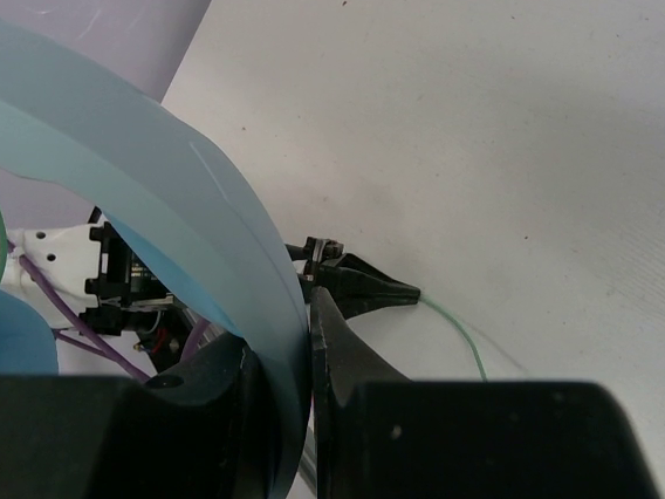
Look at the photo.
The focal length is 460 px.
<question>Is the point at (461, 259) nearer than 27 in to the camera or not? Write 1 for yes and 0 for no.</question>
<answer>1</answer>
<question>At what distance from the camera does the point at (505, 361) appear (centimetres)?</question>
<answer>It's roughly 38.5 cm from the lens.</answer>
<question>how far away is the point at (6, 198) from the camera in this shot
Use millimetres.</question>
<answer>Somewhere near 765 mm.</answer>
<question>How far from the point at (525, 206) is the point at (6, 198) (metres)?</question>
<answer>Estimated: 0.818 m.</answer>
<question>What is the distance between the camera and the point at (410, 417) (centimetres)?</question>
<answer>3.3 cm or so.</answer>
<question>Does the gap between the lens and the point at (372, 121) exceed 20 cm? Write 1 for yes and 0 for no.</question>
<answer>1</answer>
